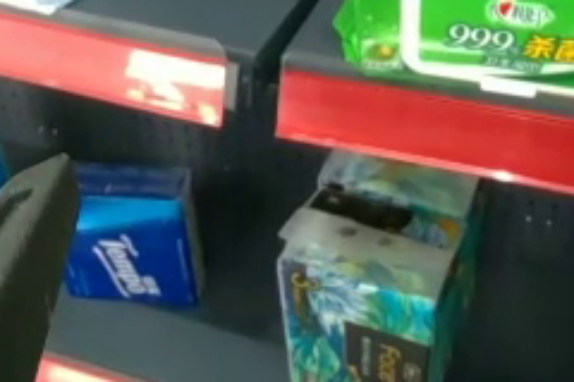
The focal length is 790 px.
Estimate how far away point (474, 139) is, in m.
0.45
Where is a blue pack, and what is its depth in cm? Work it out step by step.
Location: (132, 259)
Edges: (133, 298), (138, 167)
Apparent size = √((138 - 133)² + (298 - 167)²) = 131 px
Real size ≈ 15.3 cm
Distance = focal length · real size / apparent size = 790 · 15.3 / 131 = 92.3 cm
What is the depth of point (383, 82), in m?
0.45
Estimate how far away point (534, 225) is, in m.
0.89
